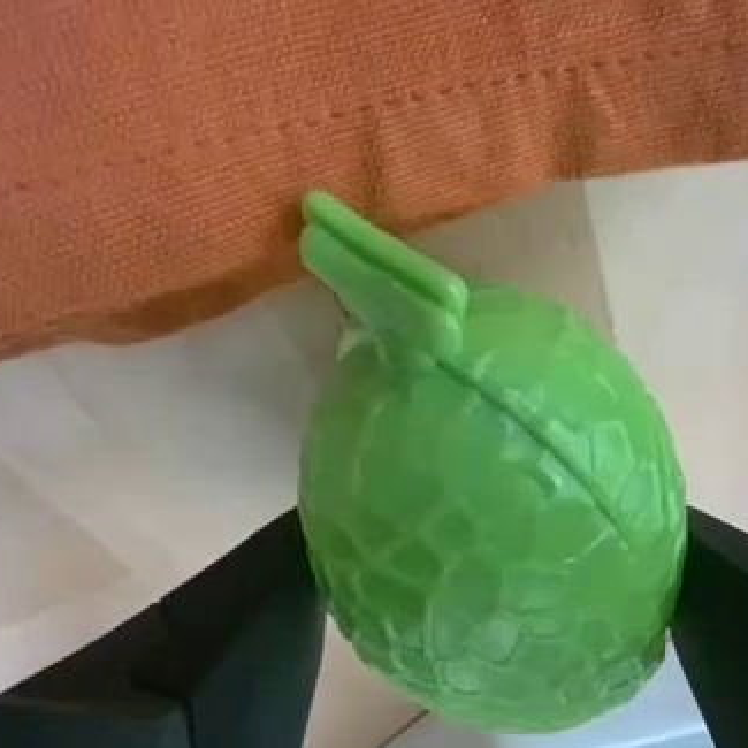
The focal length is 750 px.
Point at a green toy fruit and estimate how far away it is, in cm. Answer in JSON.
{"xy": [491, 528], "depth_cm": 7.5}
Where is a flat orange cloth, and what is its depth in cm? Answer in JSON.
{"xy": [169, 136], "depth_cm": 6.8}
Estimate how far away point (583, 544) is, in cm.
7.7
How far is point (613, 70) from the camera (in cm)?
7.6
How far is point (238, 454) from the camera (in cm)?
11.7
